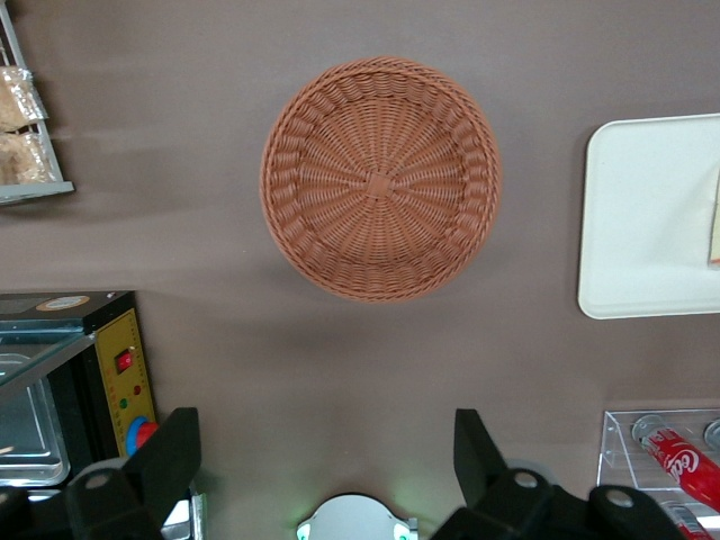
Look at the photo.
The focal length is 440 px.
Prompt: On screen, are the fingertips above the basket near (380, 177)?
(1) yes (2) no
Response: 2

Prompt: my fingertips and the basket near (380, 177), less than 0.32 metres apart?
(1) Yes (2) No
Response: 2

